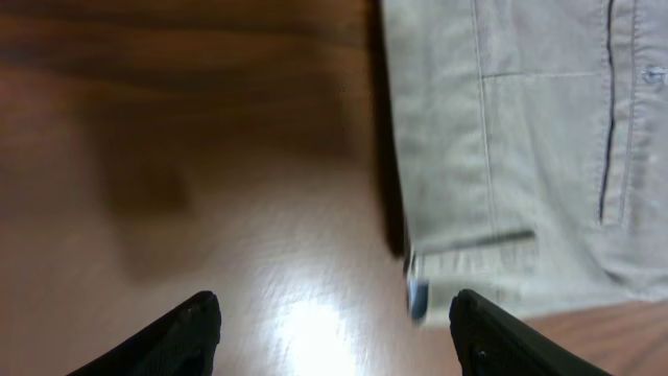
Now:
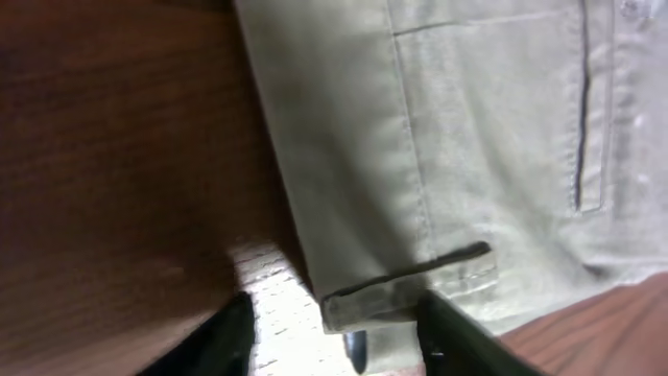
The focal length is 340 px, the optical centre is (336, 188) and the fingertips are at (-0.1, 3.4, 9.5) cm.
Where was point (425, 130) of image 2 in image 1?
[497, 142]
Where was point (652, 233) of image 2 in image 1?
[662, 251]
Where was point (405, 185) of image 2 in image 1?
[479, 179]
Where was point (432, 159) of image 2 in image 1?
[500, 162]
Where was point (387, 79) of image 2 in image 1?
[475, 106]
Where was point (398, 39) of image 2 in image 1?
[484, 80]
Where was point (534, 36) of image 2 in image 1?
[574, 88]
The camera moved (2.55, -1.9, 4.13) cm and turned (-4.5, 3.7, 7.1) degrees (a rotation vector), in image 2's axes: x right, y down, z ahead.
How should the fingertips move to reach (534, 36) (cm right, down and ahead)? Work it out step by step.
Match in image 1: (574, 88)
Lens distortion: small
Without the rotation = (574, 88) rotated by (4.5, -3.7, -7.1) degrees = (534, 36)
Disparity in x = 534 − 534 = 0 px, too small to triangulate
Depth ≈ 12.3 cm
Right of the camera ≈ 7.3 cm
Down from the camera ≈ -5.6 cm
Offset = (right, down, depth) − fingertips = (7.3, -5.6, 12.3) − (-0.1, 3.4, 9.5) = (7.4, -9.0, 2.8) cm
Is that point where the fingertips would close? no
